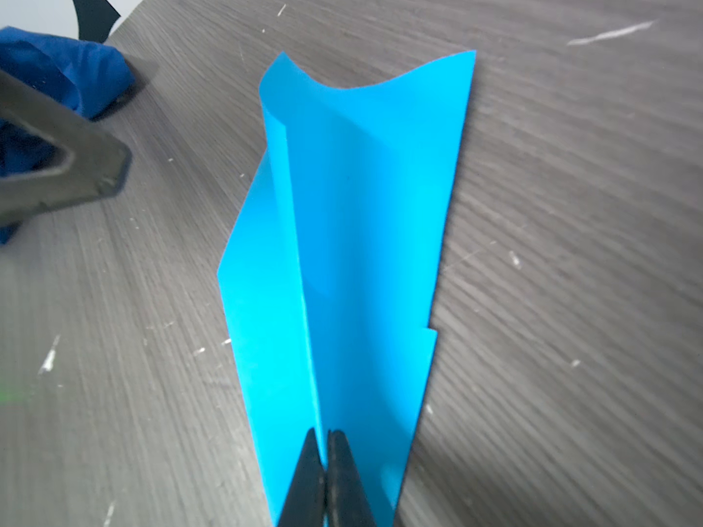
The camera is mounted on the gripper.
what depth is the surface at x=610, y=62 at
11.5 centimeters
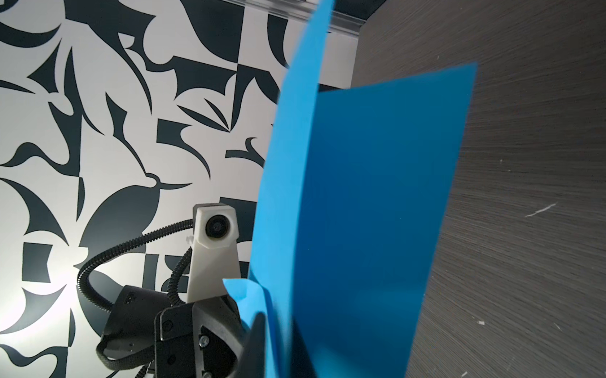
what depth is the surface at x=36, y=37 at
46.9 centimeters
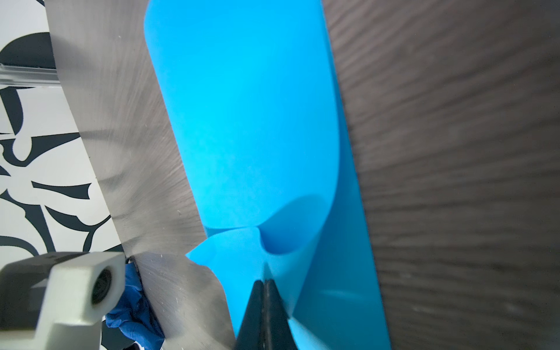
what depth is the surface at x=43, y=131 at
52.0 centimeters
